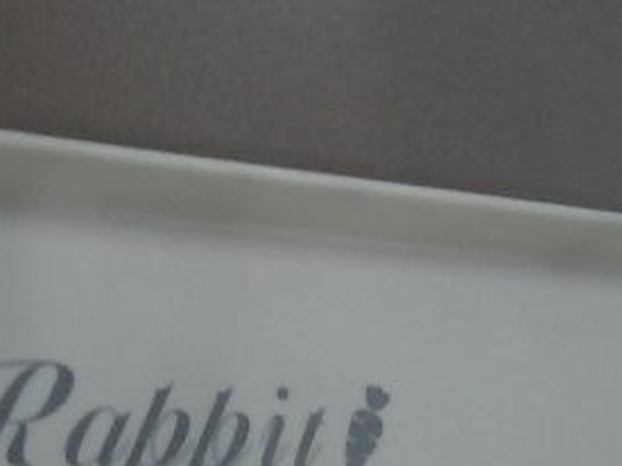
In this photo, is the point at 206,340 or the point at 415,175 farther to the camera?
the point at 415,175

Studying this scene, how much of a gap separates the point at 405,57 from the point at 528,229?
0.164 feet

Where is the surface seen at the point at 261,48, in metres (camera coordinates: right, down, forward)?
(-0.011, -0.041, 0.237)

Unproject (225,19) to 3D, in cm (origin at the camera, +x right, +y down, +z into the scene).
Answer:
(-1.9, -4.7, 23.4)

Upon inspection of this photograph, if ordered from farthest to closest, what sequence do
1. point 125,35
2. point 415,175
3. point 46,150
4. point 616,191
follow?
1. point 616,191
2. point 415,175
3. point 125,35
4. point 46,150

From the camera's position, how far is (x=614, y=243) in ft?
0.843

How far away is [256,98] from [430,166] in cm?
4.5

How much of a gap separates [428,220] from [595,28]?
84 mm

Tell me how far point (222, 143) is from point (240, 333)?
42mm

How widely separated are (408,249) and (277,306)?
36 millimetres

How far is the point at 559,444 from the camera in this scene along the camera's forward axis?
0.792 ft

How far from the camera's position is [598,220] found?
252 millimetres

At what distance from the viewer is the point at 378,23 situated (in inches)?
9.91

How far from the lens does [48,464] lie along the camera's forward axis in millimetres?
194

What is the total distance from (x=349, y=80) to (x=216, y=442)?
3.52 inches

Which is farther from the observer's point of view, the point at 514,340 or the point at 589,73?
the point at 589,73

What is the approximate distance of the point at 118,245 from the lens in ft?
0.686

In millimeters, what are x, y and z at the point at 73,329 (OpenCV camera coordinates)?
(-46, 18, 202)

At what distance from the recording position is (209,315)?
21.3 centimetres

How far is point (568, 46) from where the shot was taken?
0.902ft

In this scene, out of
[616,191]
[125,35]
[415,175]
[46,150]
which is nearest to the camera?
[46,150]

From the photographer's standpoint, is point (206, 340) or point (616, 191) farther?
point (616, 191)

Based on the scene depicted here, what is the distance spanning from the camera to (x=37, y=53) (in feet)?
0.704
